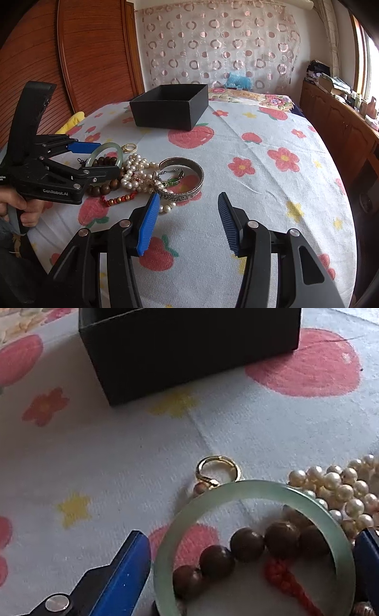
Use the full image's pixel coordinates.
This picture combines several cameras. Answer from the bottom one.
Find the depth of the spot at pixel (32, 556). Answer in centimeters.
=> 15.0 centimeters
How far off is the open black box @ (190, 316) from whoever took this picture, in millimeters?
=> 166 millimeters
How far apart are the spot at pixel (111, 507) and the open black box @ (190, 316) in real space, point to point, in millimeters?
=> 105 millimeters
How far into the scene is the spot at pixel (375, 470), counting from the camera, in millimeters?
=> 137 millimeters
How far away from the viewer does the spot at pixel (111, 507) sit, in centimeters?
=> 16.0 centimeters
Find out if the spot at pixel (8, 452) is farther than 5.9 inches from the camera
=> yes
